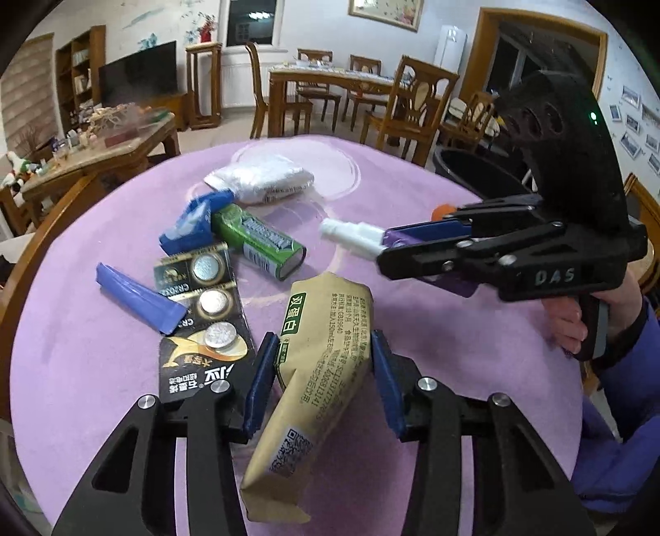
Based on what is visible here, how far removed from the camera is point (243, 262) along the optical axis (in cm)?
19.7

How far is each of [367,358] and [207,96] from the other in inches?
136.81

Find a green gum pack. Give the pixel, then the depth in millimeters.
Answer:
[264,243], 181 millimeters

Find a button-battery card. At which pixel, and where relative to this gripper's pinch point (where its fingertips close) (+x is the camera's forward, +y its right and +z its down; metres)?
(206, 313), offset (0.019, -0.075, -0.012)

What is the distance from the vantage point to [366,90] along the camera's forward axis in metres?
1.494

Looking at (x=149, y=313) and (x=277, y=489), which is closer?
(x=277, y=489)

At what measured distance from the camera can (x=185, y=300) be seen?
0.497 feet

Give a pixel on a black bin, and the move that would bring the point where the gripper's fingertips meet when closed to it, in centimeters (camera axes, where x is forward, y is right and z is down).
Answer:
[482, 173], offset (33.3, 36.0, -26.9)

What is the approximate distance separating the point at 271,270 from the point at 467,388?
165mm

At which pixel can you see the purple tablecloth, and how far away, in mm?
(453, 351), 162 mm

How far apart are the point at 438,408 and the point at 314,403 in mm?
46

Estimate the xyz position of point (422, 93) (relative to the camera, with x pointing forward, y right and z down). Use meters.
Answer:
(1.335, 0.682, -1.269)

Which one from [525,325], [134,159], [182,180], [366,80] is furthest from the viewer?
[366,80]

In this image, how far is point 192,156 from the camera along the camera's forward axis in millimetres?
291

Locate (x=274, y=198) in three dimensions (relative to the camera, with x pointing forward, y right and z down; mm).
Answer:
(243, -49, -78)

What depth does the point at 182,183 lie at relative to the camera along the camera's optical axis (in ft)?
0.832

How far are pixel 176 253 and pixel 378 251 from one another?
14.5 cm

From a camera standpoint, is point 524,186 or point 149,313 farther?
point 524,186

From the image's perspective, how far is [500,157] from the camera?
2.312 m

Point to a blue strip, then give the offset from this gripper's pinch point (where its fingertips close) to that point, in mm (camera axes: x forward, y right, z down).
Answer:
[136,297], offset (12, -130, -21)

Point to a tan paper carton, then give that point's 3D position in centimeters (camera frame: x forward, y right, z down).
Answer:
[325, 351], at (10.4, 0.1, 3.1)

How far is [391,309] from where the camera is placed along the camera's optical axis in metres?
0.180

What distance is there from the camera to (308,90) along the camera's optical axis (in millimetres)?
2347
